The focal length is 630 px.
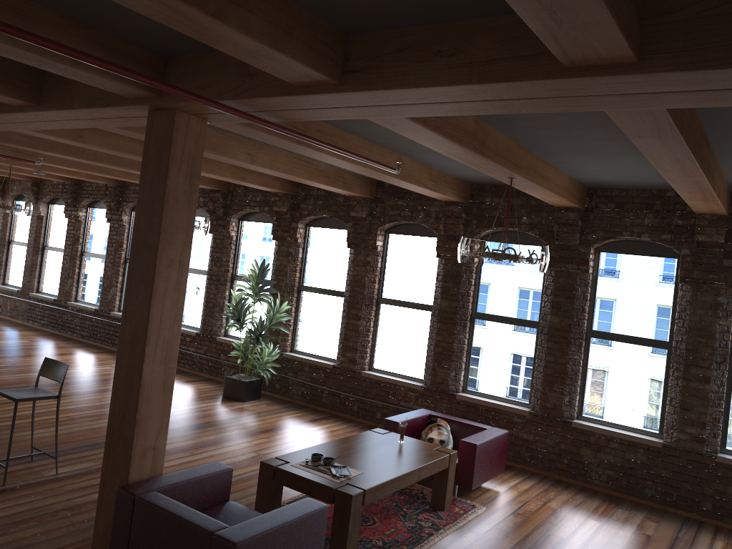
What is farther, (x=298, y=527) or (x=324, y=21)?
(x=298, y=527)

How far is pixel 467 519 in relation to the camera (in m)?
5.73

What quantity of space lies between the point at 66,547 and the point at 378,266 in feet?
17.9

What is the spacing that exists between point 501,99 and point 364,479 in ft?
10.4

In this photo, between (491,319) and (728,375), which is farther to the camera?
(491,319)

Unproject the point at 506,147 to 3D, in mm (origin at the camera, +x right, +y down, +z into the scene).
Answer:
(1167, -811, 5260)

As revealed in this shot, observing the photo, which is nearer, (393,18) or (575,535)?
(393,18)

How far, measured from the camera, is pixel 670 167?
174 inches

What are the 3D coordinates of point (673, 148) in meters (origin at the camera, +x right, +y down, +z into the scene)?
(1.87, -0.59, 3.85)

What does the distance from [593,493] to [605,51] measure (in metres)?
5.89

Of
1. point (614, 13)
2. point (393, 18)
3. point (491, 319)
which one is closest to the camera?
point (614, 13)

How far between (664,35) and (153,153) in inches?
127

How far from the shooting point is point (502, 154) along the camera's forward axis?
5.21 meters

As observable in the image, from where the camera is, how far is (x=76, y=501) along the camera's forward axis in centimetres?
516

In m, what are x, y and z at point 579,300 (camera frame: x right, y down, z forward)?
(2.49, 0.65, 7.39)

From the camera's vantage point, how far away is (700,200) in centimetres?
569

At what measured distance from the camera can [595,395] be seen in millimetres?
7331

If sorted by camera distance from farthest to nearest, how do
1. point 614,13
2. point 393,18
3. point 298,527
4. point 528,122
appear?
1. point 528,122
2. point 298,527
3. point 393,18
4. point 614,13

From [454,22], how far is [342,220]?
6375 mm

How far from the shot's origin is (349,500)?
4532mm

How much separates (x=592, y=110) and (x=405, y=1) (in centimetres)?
106

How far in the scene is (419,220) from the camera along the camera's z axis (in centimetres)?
857

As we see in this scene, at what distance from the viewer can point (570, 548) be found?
5393 millimetres
